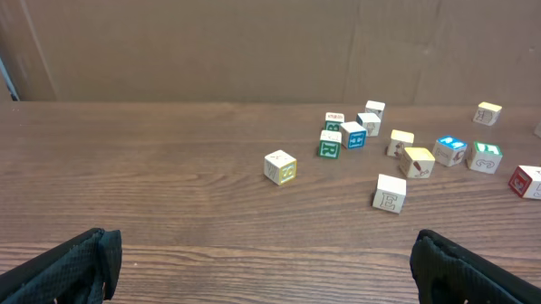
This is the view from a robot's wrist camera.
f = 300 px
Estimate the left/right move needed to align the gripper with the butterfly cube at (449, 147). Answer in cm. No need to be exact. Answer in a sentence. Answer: Taken left-right from the claw, the butterfly cube at (449, 147) is located 27 centimetres right.
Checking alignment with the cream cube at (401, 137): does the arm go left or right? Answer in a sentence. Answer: To grasp the cream cube at (401, 137), the jaws have to slide right.
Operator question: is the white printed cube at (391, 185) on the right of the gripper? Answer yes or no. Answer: Yes.
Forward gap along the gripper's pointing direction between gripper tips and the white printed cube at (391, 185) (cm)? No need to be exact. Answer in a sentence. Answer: Along the tool axis, the white printed cube at (391, 185) sits beyond the tool tip by 21 centimetres.
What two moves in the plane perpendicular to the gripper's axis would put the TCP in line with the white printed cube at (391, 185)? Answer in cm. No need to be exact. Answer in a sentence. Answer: In the tool frame, pointing the fingers straight at the white printed cube at (391, 185) calls for a shift of 16 centimetres right and 12 centimetres down.
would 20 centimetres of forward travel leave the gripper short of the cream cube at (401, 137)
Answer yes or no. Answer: Yes.
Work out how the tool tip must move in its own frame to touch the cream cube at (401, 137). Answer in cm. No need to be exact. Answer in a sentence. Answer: Measured from the fingertips in the gripper frame, the cream cube at (401, 137) lies 22 centimetres right, 11 centimetres down and 32 centimetres forward.
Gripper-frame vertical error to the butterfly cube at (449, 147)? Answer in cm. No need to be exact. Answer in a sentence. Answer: The up/down offset of the butterfly cube at (449, 147) from the tool axis, in the tool frame, is 11 centimetres down.
